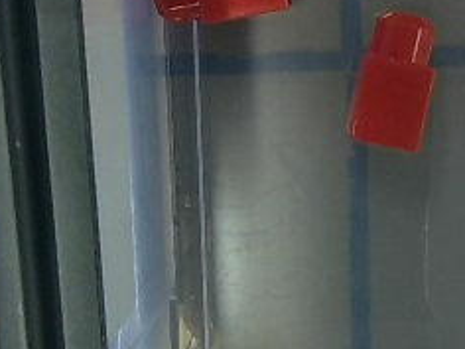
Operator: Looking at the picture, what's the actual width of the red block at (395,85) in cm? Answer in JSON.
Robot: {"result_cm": 3.0}
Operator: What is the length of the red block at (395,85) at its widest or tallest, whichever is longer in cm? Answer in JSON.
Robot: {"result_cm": 5.6}
